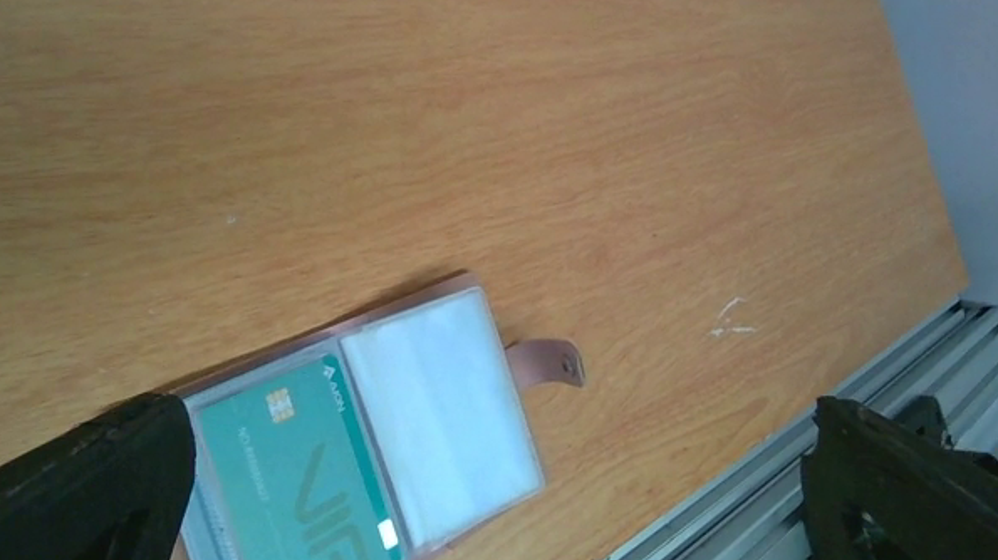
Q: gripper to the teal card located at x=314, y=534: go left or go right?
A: left
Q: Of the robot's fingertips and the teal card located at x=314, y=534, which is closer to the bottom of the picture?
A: the teal card located at x=314, y=534
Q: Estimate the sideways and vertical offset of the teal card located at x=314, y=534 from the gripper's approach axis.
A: 6.6 centimetres to the left and 13.9 centimetres down
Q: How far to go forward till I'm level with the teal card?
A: 8.7 centimetres
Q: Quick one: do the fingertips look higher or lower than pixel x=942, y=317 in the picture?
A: lower
